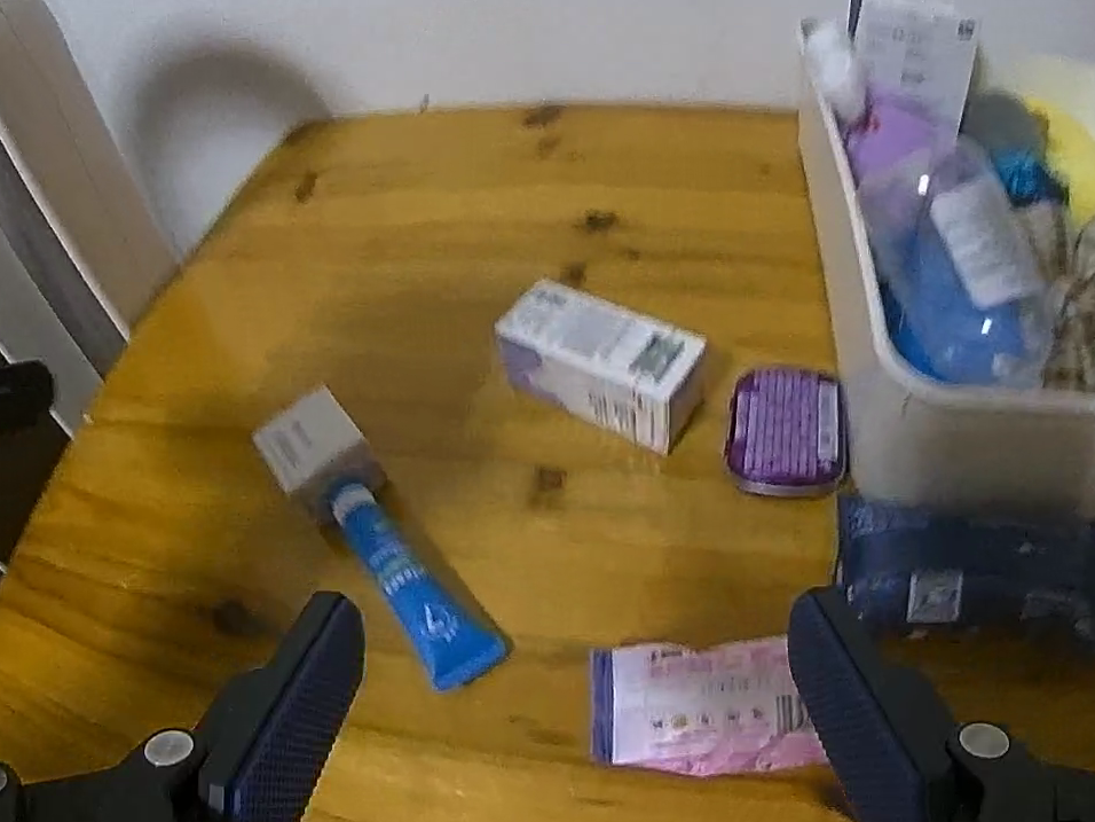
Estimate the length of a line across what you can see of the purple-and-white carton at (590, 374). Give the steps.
Physical span ≈ 5.1 cm
Edge pixels: (572, 415), (621, 306)
Span in pixels = √((621 - 572)² + (415 - 306)²) = 120 px
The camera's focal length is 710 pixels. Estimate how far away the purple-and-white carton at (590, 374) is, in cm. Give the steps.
Distance from the camera = focal length · physical span / span in pixels = 710 · 5.1 / 120 = 30.2 cm
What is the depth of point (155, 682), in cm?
24.6
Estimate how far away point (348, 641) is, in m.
0.102
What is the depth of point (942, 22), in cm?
32.1
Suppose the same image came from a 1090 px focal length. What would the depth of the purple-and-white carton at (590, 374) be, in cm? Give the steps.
Distance from the camera = focal length · physical span / span in pixels = 1090 · 5.1 / 120 = 46.3 cm
